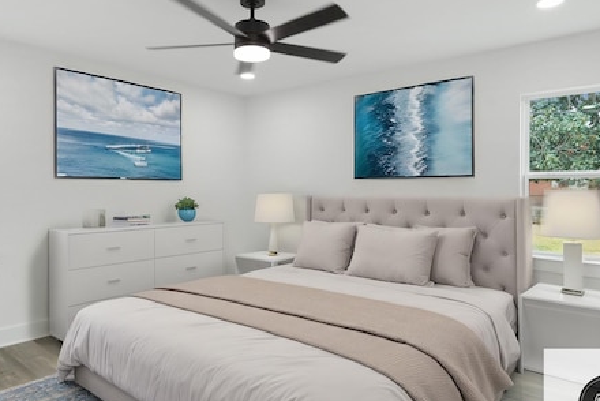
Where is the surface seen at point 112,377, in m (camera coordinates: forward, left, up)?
(2.25, 1.02, -0.96)

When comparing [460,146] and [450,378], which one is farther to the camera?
[460,146]

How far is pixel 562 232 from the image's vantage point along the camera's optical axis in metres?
3.03

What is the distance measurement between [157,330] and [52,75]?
8.78 ft

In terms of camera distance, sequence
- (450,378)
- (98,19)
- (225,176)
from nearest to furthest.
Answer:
(450,378) < (98,19) < (225,176)

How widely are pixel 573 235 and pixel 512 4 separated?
1535 mm

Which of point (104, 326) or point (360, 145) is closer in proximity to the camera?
point (104, 326)

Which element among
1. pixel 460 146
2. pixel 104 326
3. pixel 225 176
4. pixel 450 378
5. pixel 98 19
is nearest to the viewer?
pixel 450 378

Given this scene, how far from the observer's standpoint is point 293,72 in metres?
4.36

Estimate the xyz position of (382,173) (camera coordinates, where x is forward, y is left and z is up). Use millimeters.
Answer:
(4321, -792, 258)

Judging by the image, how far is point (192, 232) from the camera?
440 centimetres

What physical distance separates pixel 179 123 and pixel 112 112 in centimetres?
77

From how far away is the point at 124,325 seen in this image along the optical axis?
7.55 feet

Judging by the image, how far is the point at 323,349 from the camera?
1918 millimetres

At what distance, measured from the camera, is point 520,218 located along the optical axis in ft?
11.1

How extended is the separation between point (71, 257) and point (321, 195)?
2538mm

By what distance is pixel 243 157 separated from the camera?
17.9ft

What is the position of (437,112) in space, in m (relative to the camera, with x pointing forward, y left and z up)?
(4.02, -1.21, 0.79)

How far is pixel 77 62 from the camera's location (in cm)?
378

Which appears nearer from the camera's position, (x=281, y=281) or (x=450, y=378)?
(x=450, y=378)

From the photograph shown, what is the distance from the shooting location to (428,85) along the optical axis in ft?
13.3

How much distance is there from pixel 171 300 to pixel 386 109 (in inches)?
109

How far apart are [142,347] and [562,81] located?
138 inches
